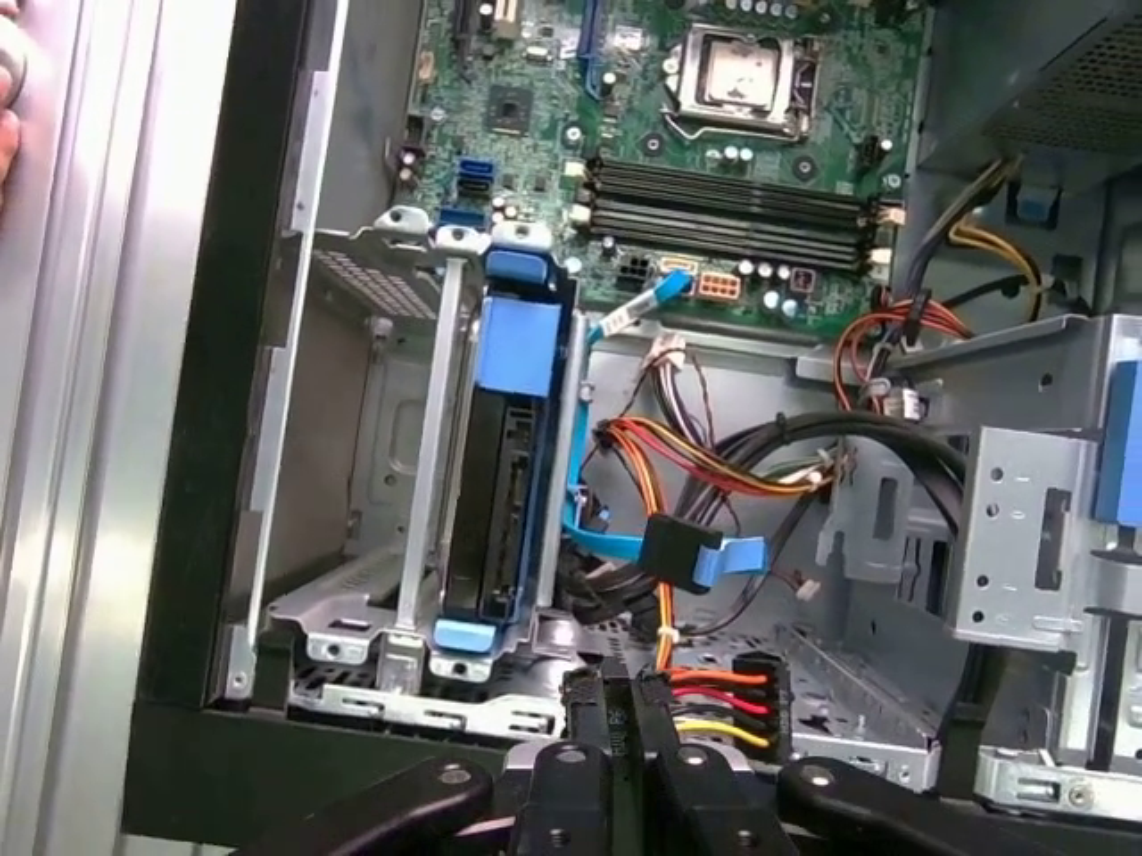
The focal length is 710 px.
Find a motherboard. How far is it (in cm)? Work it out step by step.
Location: (723, 141)
Edges: (397, 168), (905, 168)
Size in the image = 905 - 397 = 508 px
True size: about 24.9 cm
Depth = focal length * true size / size in the image = 710 * 24.9 / 508 = 34.8 cm
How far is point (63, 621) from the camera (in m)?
0.36
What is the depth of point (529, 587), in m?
0.21
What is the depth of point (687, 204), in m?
0.34
